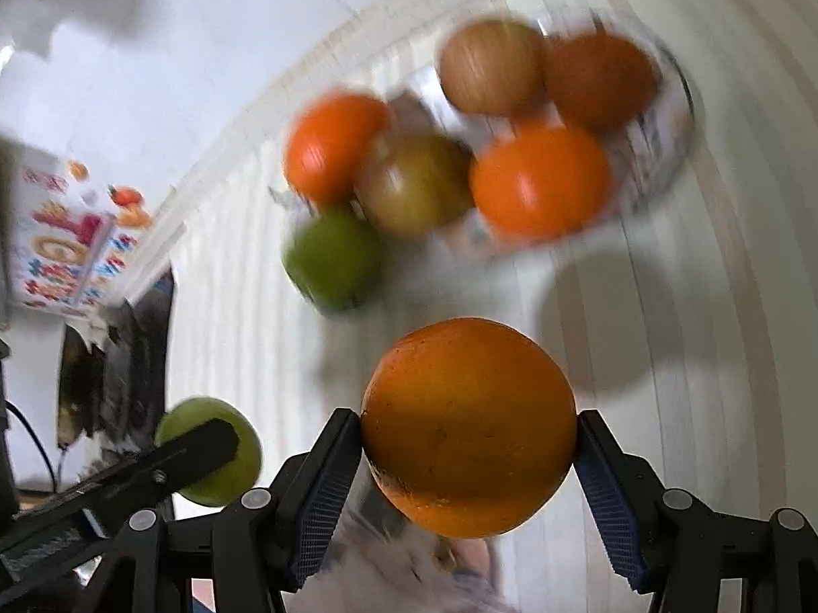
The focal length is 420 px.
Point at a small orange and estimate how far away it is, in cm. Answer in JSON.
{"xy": [540, 185], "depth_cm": 15.1}
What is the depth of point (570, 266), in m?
0.197
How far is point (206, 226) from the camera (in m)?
0.455
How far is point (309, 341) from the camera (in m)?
0.291
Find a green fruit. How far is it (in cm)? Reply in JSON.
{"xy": [335, 261], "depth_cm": 21.7}
